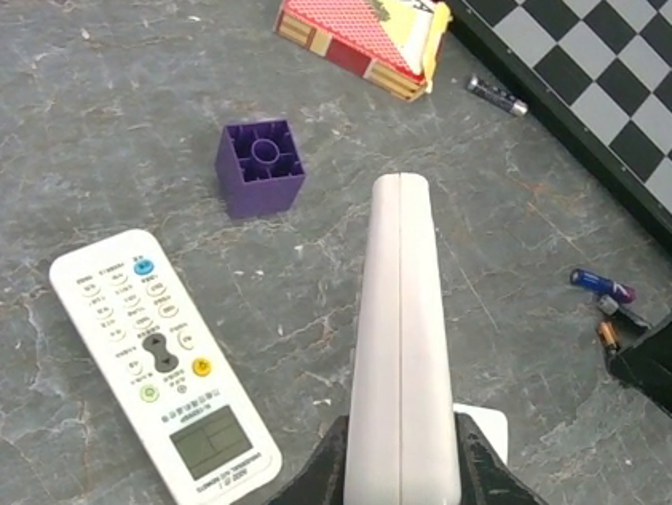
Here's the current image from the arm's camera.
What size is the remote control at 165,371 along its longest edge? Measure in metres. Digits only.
0.129
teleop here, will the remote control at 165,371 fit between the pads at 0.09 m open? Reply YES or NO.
YES
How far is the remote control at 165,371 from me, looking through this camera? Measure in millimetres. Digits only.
301
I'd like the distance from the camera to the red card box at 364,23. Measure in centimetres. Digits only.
40.3
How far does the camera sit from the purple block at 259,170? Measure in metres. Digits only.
0.331
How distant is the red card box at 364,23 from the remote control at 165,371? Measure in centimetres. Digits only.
23.8
